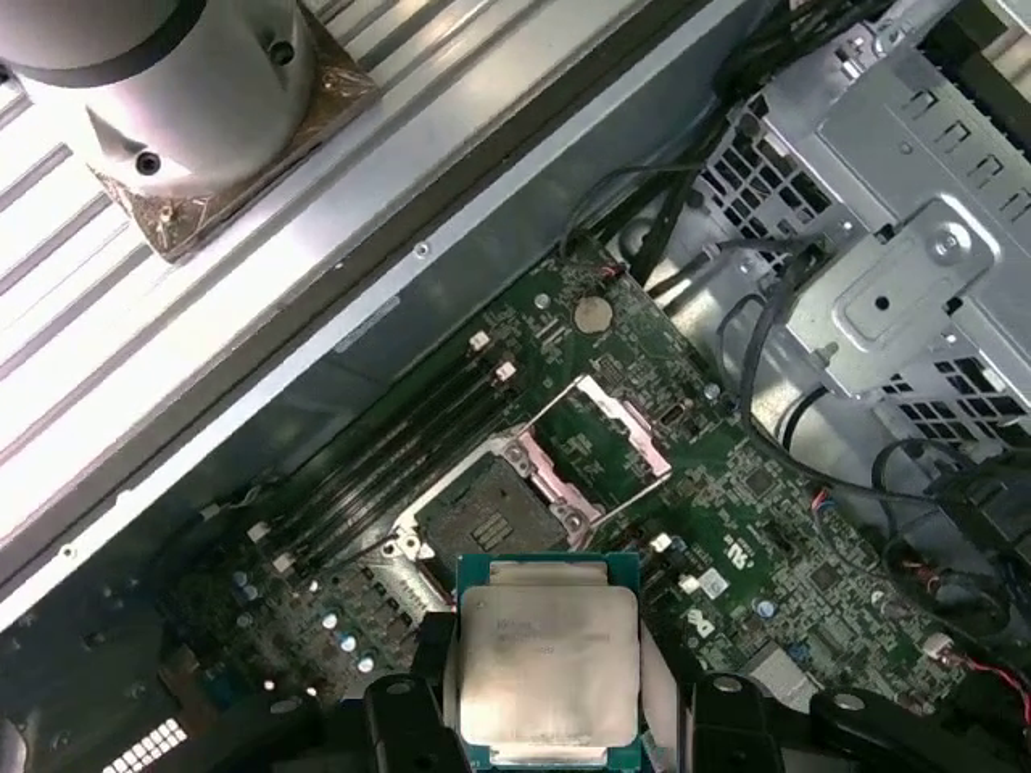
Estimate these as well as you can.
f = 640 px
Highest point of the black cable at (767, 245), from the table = 6cm
